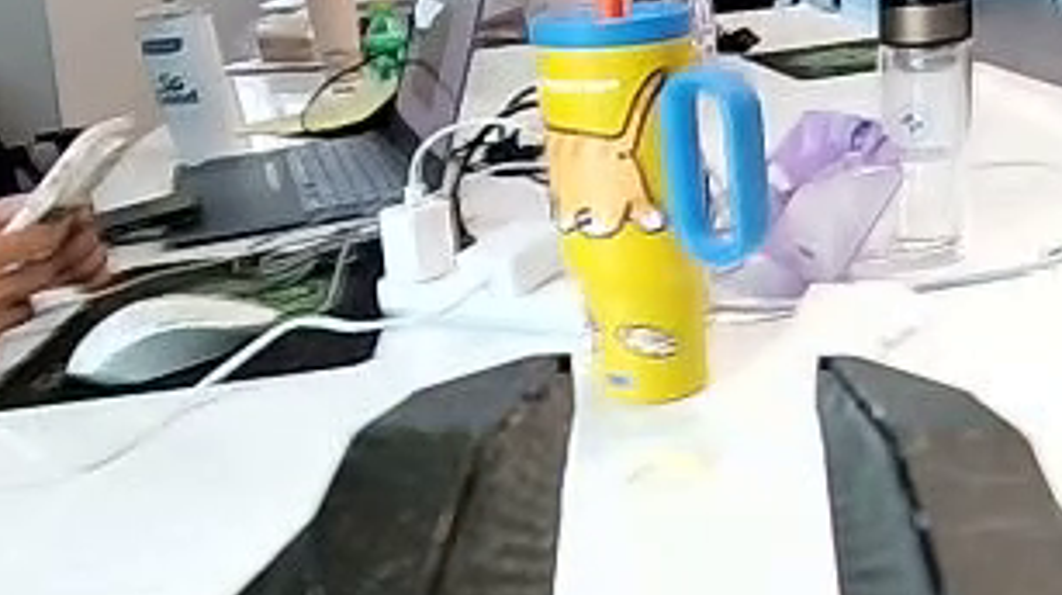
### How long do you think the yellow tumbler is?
21 cm

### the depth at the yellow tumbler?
51 cm

